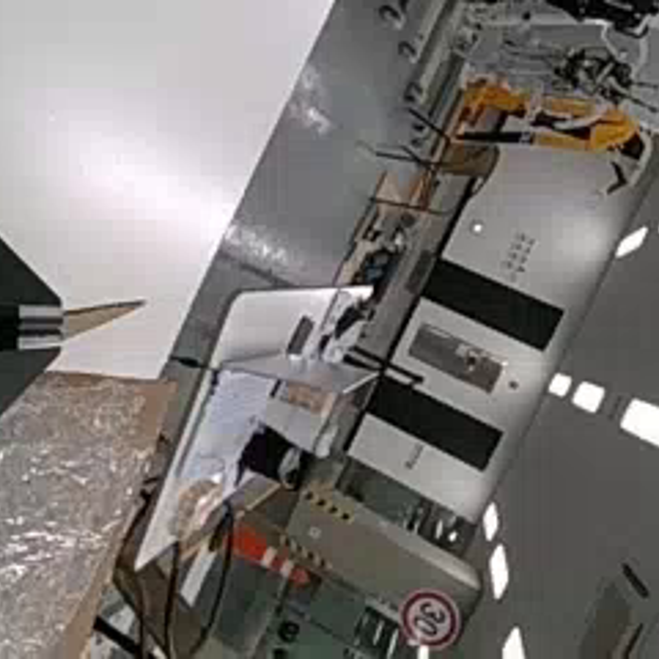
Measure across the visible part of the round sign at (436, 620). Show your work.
Physical span: about 44.5 cm
Edge pixels: (402, 620), (459, 620)
Span in the image = 459 - 402 = 57 px
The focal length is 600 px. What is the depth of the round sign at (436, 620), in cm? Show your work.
Distance from the camera = focal length * physical span / span in the image = 600 * 44.5 / 57 = 468.4 cm
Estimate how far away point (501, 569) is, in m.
7.34
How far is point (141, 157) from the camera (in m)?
0.46
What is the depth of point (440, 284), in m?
10.69
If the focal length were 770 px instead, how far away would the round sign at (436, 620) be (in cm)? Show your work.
Distance from the camera = focal length * physical span / span in the image = 770 * 44.5 / 57 = 601.1 cm
